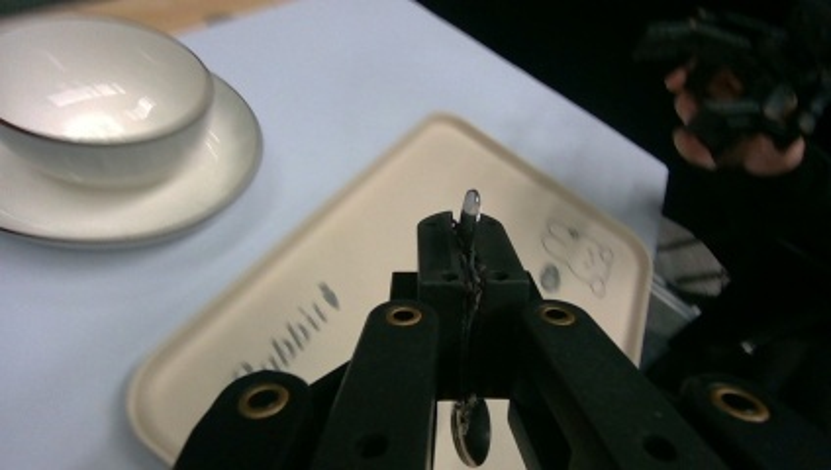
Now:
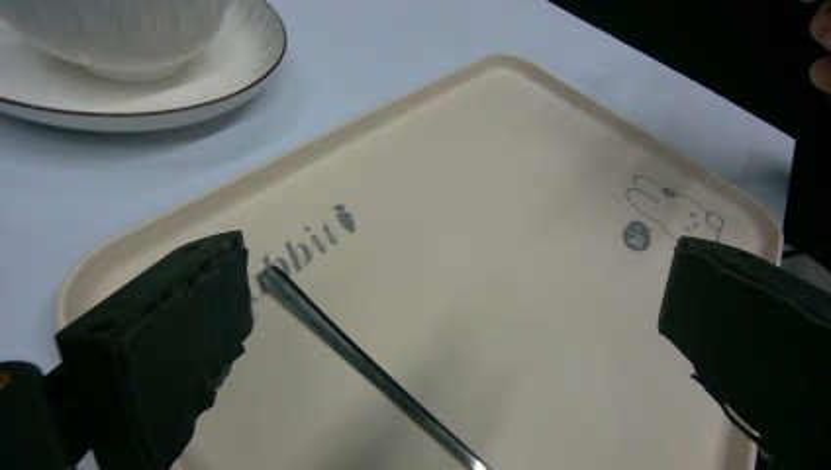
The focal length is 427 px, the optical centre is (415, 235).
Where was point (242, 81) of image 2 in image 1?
[223, 172]
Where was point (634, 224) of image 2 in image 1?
[549, 268]
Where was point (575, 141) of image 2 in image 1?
[502, 194]
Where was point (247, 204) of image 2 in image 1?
[251, 295]
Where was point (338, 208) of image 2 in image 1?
[322, 288]
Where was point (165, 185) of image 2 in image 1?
[176, 284]
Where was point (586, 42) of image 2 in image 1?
[507, 84]
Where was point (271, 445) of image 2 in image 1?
out of view
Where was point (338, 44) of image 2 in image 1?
[296, 111]
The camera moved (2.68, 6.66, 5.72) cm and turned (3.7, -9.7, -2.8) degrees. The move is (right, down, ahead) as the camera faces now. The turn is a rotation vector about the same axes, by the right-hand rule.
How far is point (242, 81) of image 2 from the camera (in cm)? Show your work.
Same point in image 1: (223, 172)
Lens distortion: small
Without the rotation = (223, 172) rotated by (-3.7, 9.7, 2.8) degrees = (308, 196)
Shift in y = 196 − 81 = 115 px
Pixels from centre = 196 − 235 = -39 px
Depth = (focal length × move down − pixels from centre × move ahead) ÷ shift = (427 × 6.66 − (-39) × 5.72) ÷ 115 = (2843.82 − (-223.08)) ÷ 115 = 3066.9 ÷ 115 = 26.7 cm
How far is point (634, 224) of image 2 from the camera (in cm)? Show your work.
Same point in image 1: (549, 268)
Lens distortion: small
Without the rotation = (549, 268) rotated by (-3.7, 9.7, 2.8) degrees = (633, 308)
Shift in y = 308 − 224 = 84 px
Pixels from centre = 308 − 235 = 73 px
Depth = (focal length × move down − pixels from centre × move ahead) ÷ shift = (427 × 6.66 − 73 × 5.72) ÷ 84 = (2843.82 − 417.56) ÷ 84 = 2426.26 ÷ 84 = 28.9 cm
